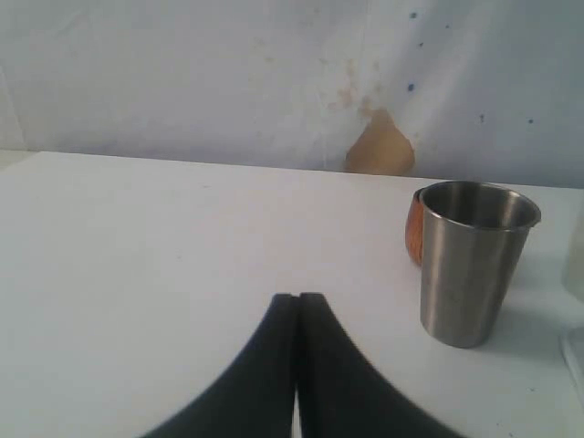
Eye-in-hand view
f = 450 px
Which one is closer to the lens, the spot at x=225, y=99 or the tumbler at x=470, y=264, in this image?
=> the tumbler at x=470, y=264
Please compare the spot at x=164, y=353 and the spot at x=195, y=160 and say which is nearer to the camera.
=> the spot at x=164, y=353
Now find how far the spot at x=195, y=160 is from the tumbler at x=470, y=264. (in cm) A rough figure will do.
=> ~55 cm
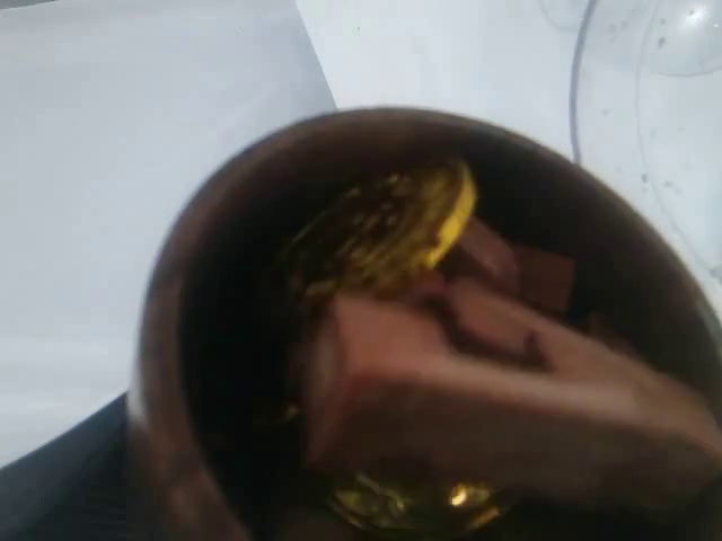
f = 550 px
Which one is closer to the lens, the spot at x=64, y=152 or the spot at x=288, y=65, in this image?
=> the spot at x=64, y=152
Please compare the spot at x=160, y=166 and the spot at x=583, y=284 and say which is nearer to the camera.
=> the spot at x=583, y=284
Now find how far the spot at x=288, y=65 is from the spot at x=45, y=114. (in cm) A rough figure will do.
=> ~25 cm
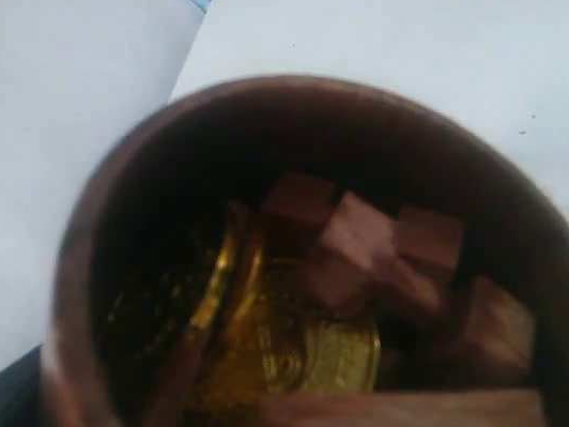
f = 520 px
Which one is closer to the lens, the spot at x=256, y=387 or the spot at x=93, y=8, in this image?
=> the spot at x=256, y=387
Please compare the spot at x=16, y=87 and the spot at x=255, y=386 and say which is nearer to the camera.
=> the spot at x=255, y=386
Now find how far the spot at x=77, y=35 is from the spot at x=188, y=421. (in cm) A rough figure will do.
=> ~56 cm
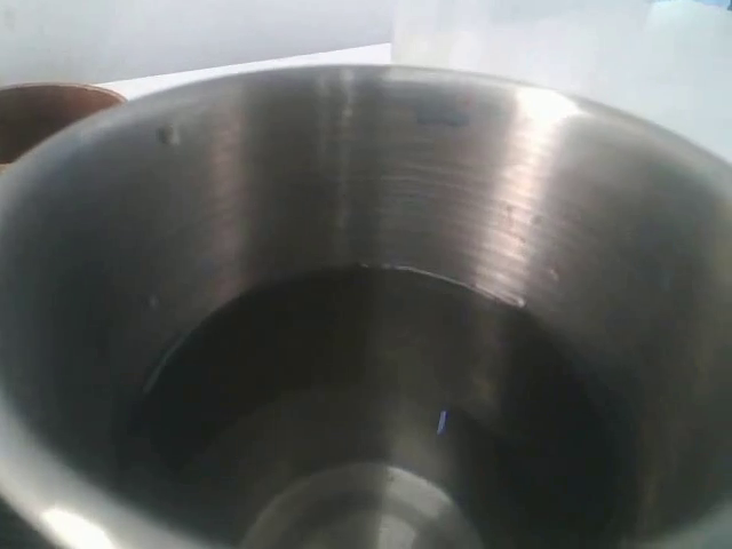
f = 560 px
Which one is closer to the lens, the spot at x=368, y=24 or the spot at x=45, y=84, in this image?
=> the spot at x=45, y=84
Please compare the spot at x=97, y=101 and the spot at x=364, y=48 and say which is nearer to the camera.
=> the spot at x=97, y=101
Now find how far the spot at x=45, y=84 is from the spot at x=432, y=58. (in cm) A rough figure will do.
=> ~14 cm
